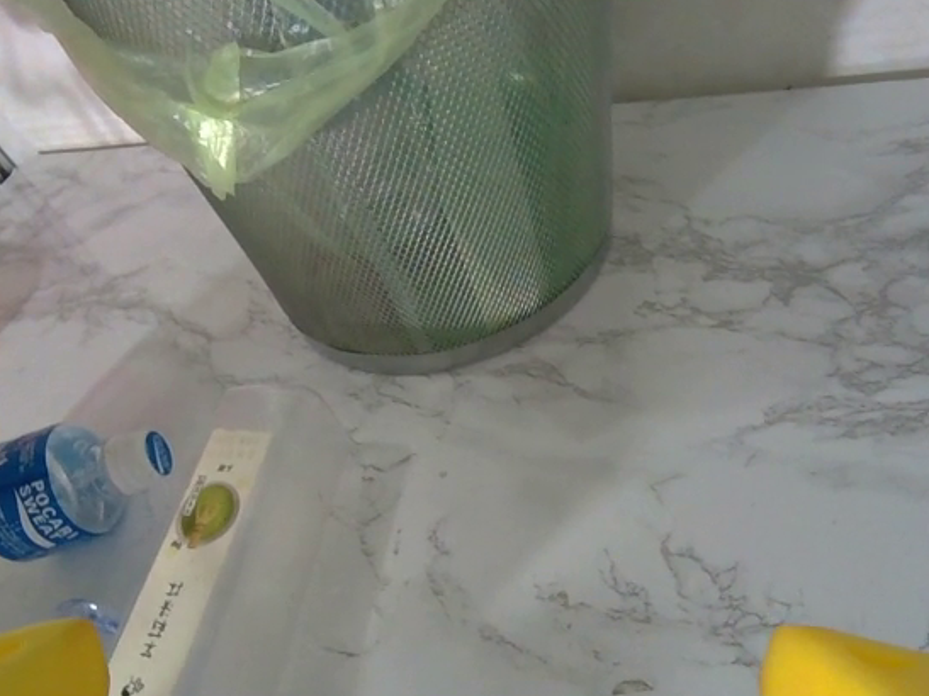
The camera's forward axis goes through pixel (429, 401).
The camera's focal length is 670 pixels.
- What is the position of the cream strip in inches, measured from the camera along the axes x right, y down, z forward?
= [-3.9, 2.6, 10.5]
